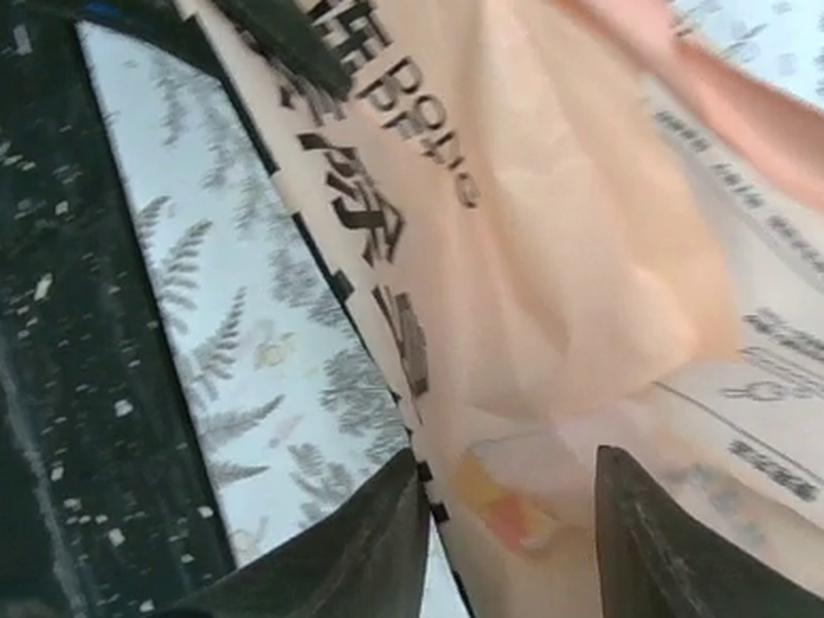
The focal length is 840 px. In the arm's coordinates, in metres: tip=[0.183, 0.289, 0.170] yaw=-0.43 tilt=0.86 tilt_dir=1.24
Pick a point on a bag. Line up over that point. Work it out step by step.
Bag: at (592, 241)
Spot straight below the gripper: (518, 459)
Offset right in the picture: about 0.013 m
Offset up in the picture: about 0.040 m
Picture right, in the arm's axes = (cos(yaw), sin(yaw)) = (cos(-0.43), sin(-0.43)) = (0.909, -0.417)
Picture up, in the arm's axes = (-sin(yaw), cos(yaw)) = (0.417, 0.909)
Move = offset right * picture right + offset up * picture up = 0.013 * (0.909, -0.417) + 0.040 * (0.417, 0.909) = (0.028, 0.031) m
New position = tip + move = (0.183, 0.289) + (0.028, 0.031) = (0.211, 0.320) m
Length of the move = sqrt(0.028^2 + 0.031^2) = 0.042 m
Lined up before the move (within 0.02 m)? 0.042 >= 0.02, so no
